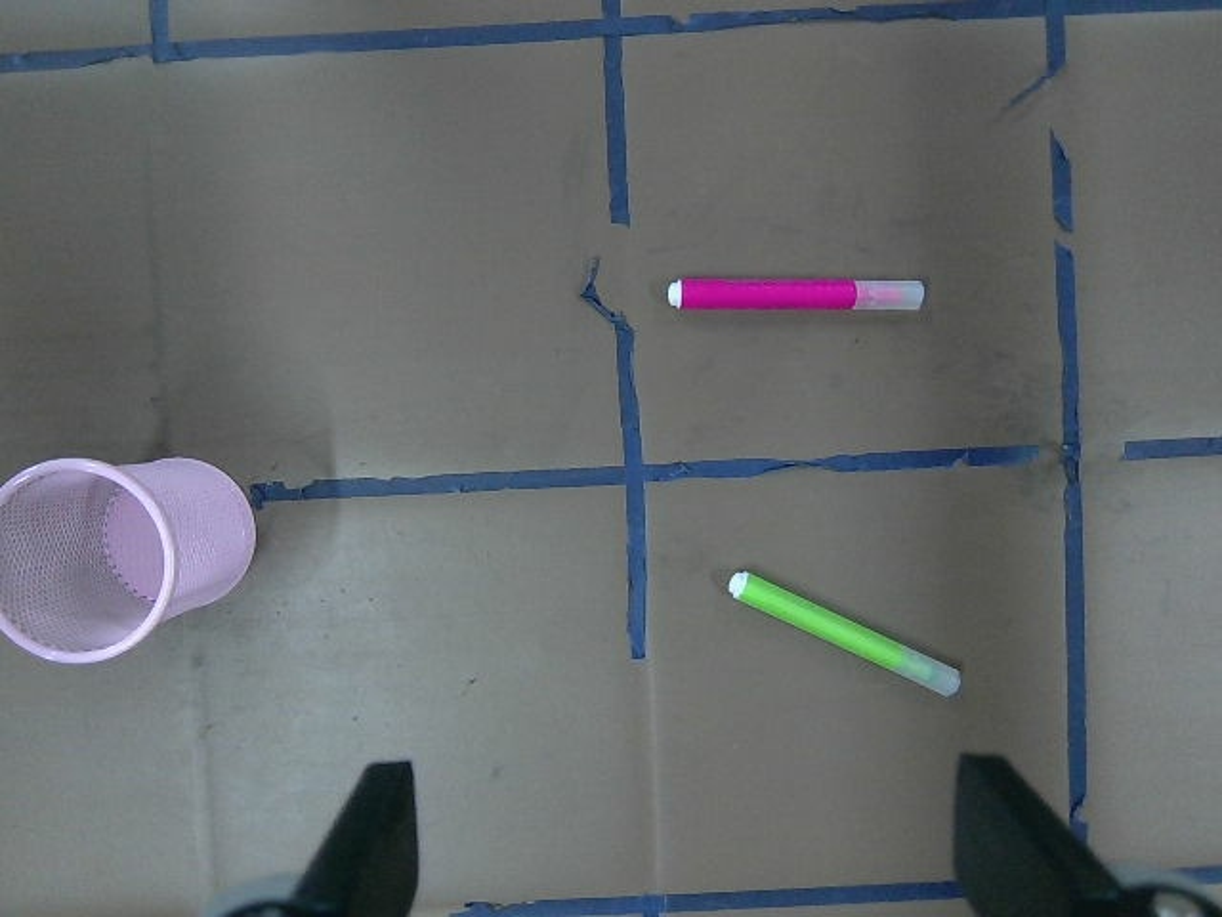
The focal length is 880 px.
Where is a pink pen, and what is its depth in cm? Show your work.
Pixel: (795, 295)
Edge pixels: (667, 294), (925, 294)
Apparent size = 925 - 667 = 258 px
Actual size ≈ 13.6 cm
Depth = focal length · actual size / apparent size = 880 · 13.6 / 258 = 46.4 cm
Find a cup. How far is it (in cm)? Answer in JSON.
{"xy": [119, 554], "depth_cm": 46.7}
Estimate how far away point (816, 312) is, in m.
0.48
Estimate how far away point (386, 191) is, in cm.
47.4
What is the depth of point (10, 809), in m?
0.49
